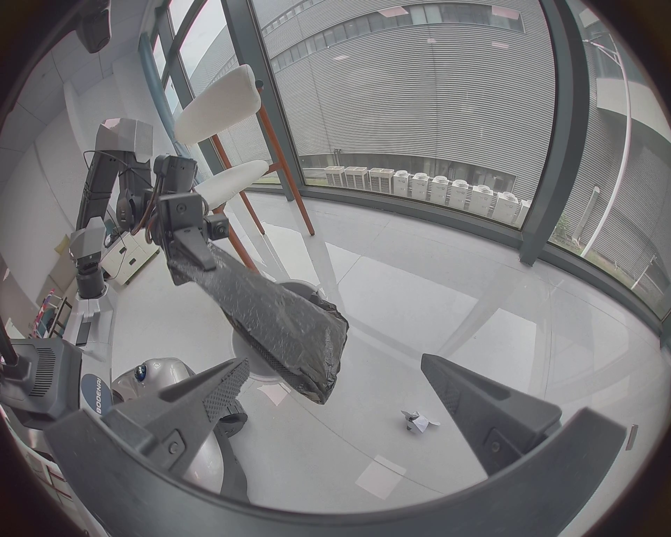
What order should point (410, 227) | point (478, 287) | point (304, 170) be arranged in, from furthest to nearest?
point (304, 170) → point (410, 227) → point (478, 287)

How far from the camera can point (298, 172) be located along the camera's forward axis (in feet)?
3.926

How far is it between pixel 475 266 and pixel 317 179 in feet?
3.601

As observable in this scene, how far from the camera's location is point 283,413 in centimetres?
40.2

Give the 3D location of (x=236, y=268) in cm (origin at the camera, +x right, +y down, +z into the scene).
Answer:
(-9.3, 0.0, 16.1)

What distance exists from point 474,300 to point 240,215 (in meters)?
1.554

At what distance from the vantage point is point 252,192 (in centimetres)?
169.3

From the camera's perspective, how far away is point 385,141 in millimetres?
757

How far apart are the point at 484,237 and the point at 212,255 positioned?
0.952 meters

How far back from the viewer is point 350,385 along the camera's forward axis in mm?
428

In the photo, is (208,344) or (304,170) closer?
(208,344)

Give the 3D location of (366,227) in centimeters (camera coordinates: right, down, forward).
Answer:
(15.9, -20.1, 86.9)

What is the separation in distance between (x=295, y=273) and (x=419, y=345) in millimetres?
536

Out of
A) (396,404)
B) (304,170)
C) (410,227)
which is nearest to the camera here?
(396,404)

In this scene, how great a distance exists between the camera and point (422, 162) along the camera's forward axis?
71.8cm

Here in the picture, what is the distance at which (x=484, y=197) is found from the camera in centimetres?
62.1

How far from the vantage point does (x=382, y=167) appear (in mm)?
862

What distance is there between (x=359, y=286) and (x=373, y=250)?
194 millimetres

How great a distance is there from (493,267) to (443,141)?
0.561m

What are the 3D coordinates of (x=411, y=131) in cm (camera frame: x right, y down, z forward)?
(35.1, -61.4, 65.5)

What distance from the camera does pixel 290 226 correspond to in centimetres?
102.9

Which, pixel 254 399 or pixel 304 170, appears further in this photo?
pixel 304 170
